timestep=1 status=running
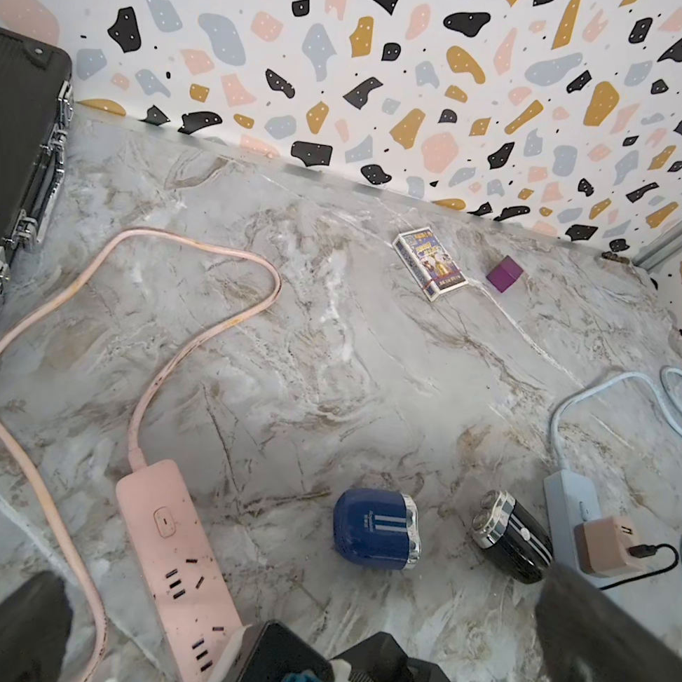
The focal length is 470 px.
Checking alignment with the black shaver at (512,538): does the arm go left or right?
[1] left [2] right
2
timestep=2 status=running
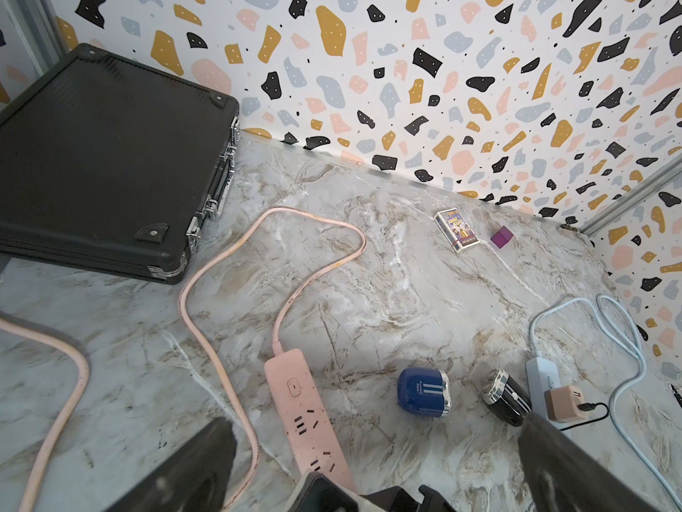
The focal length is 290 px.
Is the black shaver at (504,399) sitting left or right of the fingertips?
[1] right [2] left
1
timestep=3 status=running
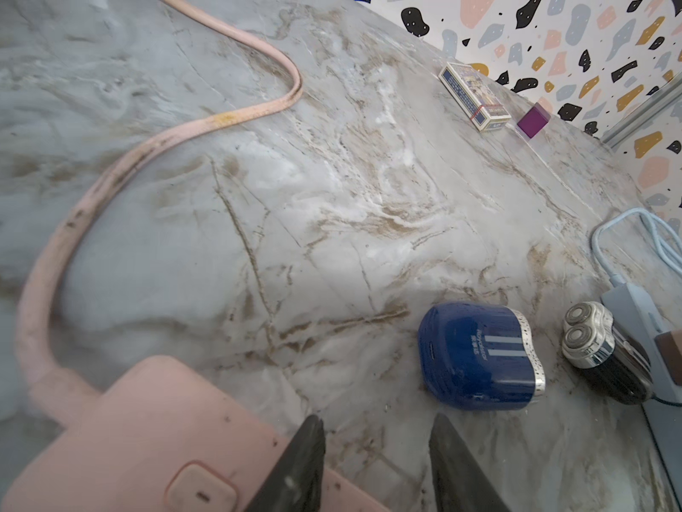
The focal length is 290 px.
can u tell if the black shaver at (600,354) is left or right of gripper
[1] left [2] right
2
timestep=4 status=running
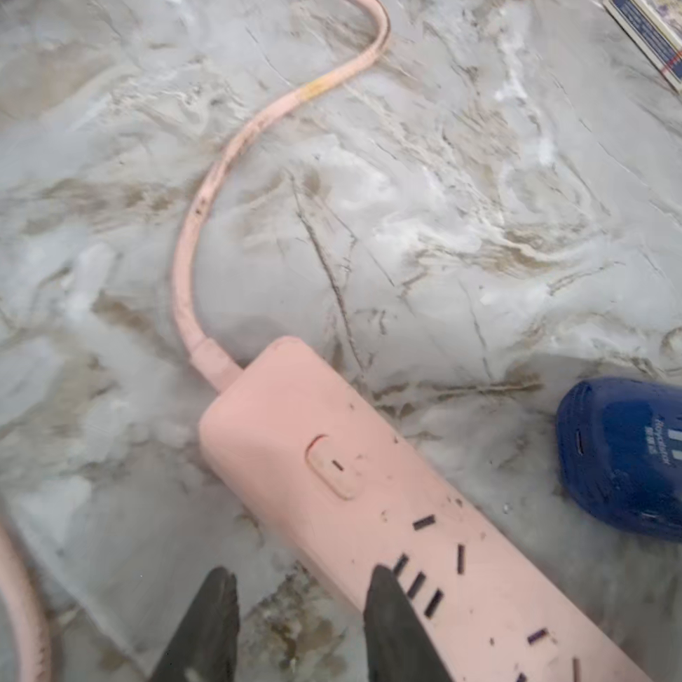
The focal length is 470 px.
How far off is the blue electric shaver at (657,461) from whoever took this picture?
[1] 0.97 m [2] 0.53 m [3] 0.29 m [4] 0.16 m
4
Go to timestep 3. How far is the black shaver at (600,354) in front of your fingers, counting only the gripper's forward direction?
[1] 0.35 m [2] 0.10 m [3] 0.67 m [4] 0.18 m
2
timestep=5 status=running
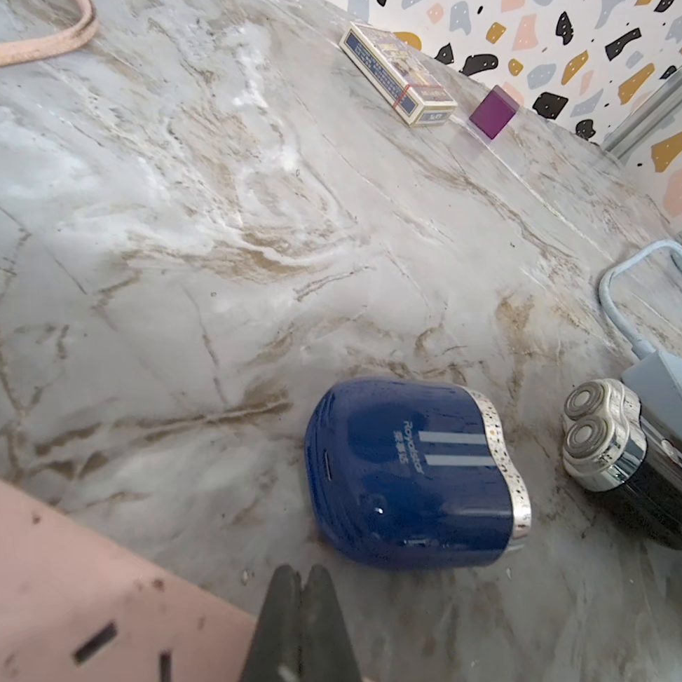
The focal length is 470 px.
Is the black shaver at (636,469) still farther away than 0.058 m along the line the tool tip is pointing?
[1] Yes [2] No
1
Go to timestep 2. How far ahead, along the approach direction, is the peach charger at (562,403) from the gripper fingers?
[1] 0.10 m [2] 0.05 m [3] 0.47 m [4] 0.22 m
4
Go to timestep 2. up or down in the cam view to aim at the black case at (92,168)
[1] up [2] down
1
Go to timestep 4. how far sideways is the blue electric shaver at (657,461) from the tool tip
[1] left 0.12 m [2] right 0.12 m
2
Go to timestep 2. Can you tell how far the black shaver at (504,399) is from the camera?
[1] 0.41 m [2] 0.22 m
1
